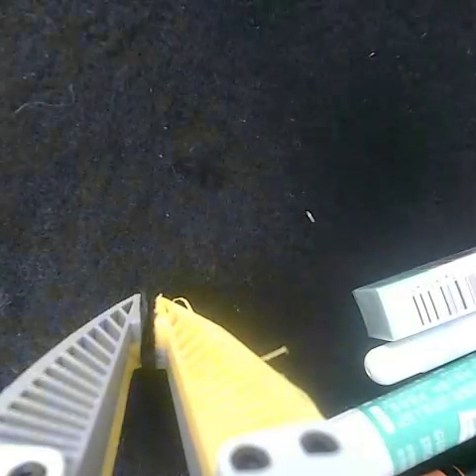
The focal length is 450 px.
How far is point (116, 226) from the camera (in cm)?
15.3
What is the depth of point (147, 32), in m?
0.16
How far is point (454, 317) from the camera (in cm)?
14.6
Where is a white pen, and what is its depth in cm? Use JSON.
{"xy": [428, 352], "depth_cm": 14.9}
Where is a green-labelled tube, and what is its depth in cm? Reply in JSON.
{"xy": [442, 407], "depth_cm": 13.8}
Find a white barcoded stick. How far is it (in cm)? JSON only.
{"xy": [442, 293], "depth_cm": 14.7}
